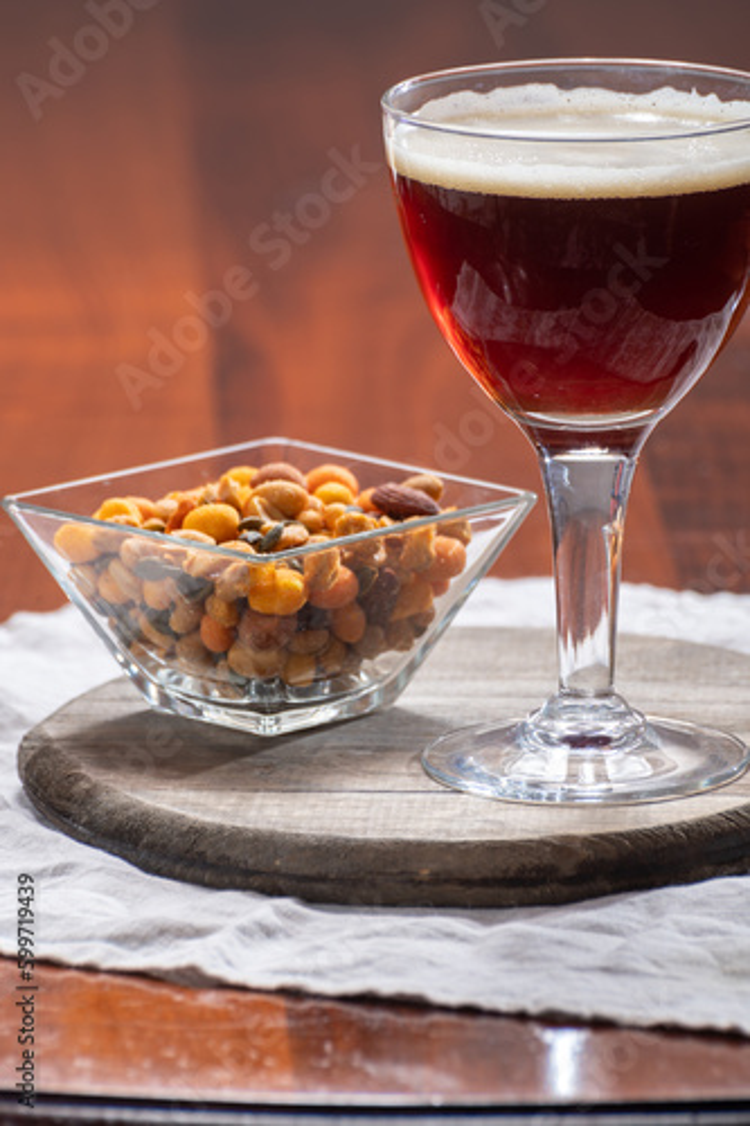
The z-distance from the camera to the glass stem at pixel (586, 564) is 75.3 centimetres.
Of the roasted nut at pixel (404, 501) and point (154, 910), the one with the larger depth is the roasted nut at pixel (404, 501).
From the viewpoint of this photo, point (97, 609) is 78.0 centimetres away.
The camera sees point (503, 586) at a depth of 95.3 centimetres.
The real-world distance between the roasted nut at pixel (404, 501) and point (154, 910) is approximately 15.9 centimetres.
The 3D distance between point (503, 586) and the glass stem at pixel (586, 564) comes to 20.1 centimetres.
